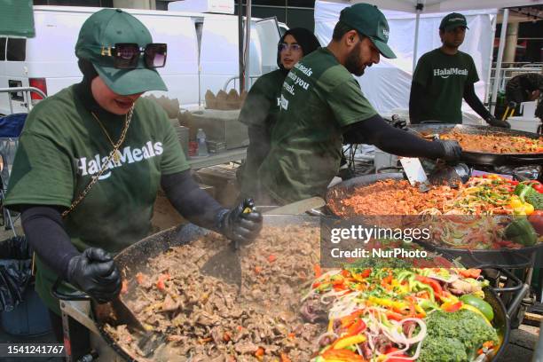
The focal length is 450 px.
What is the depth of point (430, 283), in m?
1.898
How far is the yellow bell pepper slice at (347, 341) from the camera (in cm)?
154.9
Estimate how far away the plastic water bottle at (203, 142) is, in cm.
548.6
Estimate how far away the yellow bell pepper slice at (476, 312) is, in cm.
171.6
